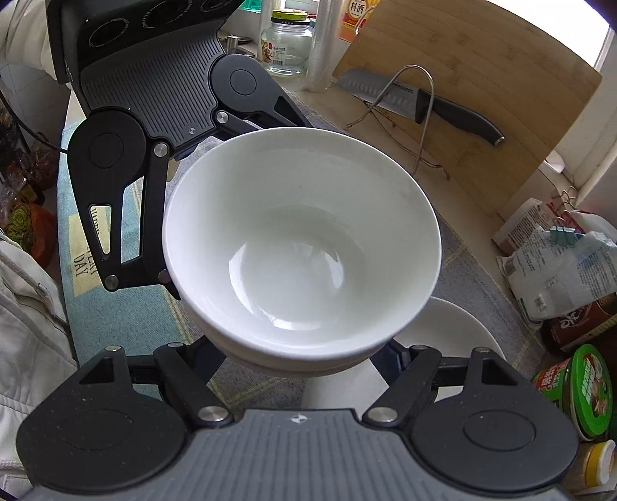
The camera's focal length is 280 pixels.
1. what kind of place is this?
It looks like a kitchen counter.
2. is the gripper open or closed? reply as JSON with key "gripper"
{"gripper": "closed on a white dish"}
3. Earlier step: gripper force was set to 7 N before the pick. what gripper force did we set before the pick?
7 N
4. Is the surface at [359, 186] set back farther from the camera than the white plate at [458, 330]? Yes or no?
no
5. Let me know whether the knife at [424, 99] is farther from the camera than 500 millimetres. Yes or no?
no
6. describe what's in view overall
A black gripper is holding a white, bowl-like dish up close to the camera, with another white dish on the counter below it. Around them are a wooden board, a dark-handled knife, a bent metal wire stand and a glass jar with a yellow-green lid. On the right there are some food packets and a green-lidded container.
